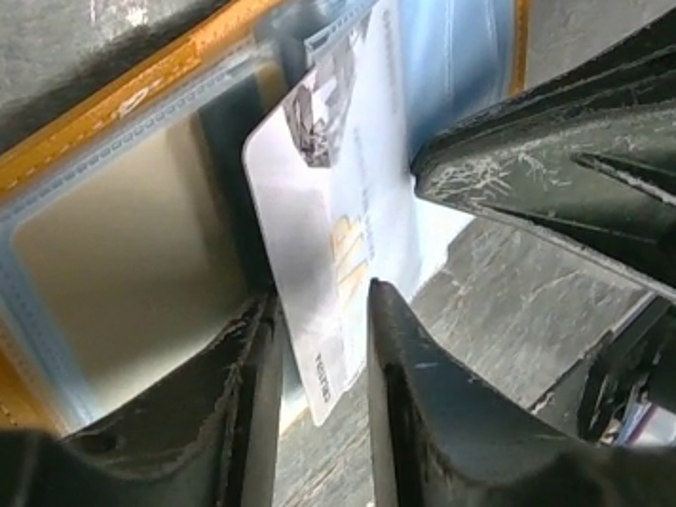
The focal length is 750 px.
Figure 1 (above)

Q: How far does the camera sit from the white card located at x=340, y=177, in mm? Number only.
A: 149
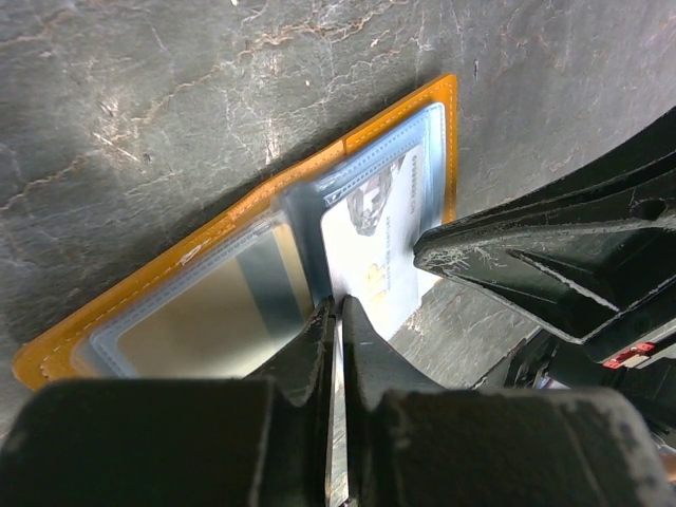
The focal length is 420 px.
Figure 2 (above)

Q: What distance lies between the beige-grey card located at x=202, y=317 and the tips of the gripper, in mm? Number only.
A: 50
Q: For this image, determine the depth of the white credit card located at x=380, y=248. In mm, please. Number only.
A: 154
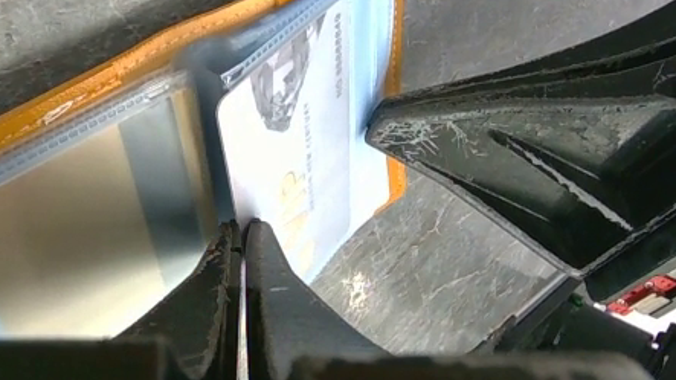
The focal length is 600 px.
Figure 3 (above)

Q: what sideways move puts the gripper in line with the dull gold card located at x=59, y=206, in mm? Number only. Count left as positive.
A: 36
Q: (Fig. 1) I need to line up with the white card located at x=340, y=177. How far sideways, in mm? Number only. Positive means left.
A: -4
